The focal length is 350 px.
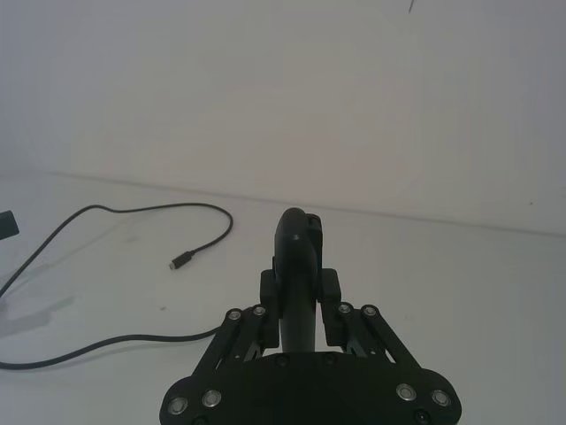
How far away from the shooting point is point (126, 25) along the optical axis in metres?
0.598

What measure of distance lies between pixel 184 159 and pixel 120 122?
15.0 cm

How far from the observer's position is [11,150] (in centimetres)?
82.0

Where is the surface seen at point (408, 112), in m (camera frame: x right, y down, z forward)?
(0.193, -0.156, 0.542)

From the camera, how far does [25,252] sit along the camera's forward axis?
19.70 inches

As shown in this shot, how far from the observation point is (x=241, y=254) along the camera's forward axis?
0.511 m

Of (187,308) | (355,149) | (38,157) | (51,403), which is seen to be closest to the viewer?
(51,403)

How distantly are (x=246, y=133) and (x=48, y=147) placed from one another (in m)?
0.491

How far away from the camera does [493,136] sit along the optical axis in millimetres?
523

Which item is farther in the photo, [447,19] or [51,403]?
[447,19]

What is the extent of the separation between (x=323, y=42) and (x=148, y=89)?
337 mm

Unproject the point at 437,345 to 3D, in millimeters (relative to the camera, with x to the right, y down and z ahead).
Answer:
(165, 144, 372)

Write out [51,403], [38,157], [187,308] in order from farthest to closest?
[38,157] > [187,308] > [51,403]

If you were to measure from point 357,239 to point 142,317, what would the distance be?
12.85 inches

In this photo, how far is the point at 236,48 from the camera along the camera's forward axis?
56.6 cm

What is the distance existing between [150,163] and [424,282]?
573 mm

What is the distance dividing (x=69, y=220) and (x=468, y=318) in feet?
1.993

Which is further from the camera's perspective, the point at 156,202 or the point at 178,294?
the point at 156,202

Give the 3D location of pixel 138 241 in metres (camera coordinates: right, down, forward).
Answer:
(-0.225, 0.044, 0.533)

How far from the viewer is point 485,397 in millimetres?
323

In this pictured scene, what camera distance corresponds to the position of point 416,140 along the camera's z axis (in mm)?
560

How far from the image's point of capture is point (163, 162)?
71.8 cm

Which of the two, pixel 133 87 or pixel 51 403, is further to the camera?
pixel 133 87
